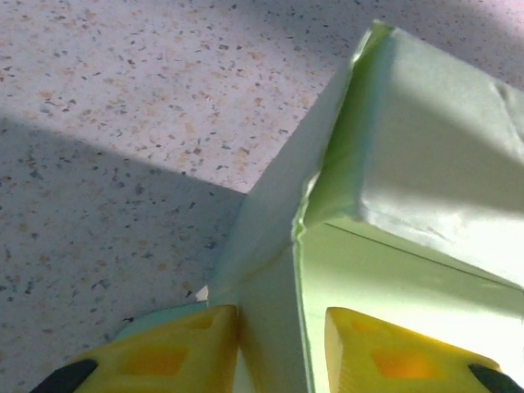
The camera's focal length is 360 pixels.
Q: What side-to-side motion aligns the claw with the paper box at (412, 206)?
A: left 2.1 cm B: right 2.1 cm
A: B
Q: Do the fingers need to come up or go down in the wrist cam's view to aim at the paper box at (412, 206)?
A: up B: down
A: A
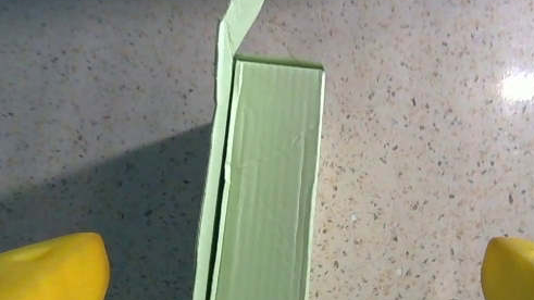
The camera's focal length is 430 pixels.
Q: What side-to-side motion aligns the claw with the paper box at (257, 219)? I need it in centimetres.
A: left 1.4 cm
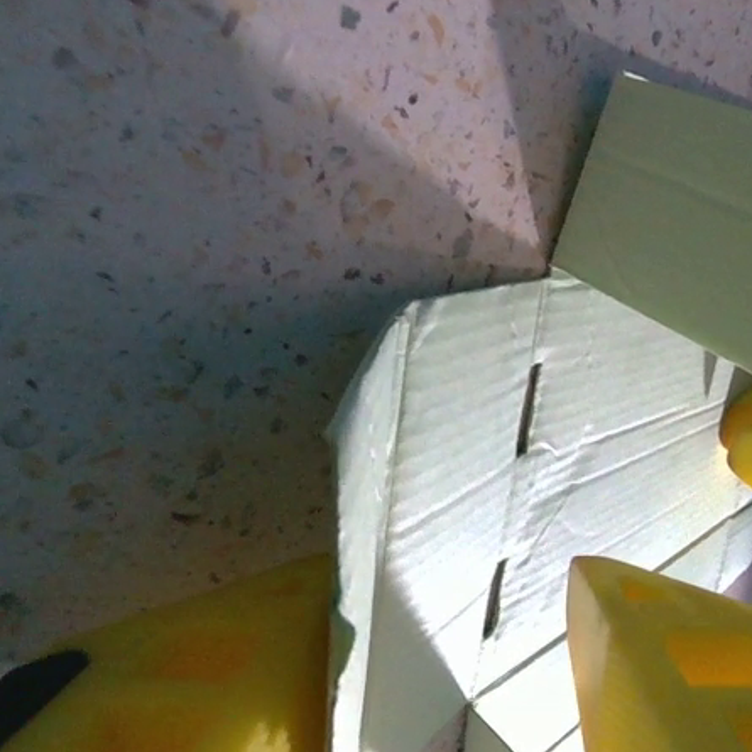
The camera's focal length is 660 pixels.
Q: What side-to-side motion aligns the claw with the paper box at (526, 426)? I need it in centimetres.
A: right 1.3 cm
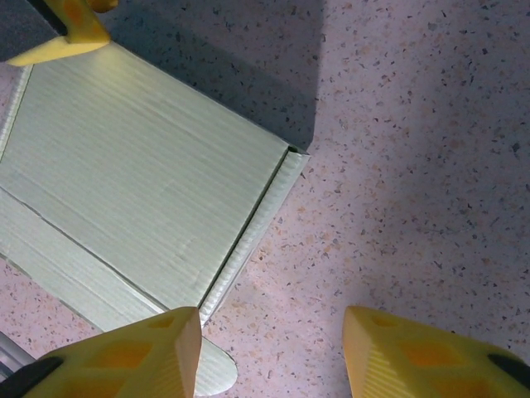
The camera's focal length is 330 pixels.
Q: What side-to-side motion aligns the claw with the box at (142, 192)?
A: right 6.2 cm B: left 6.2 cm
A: B
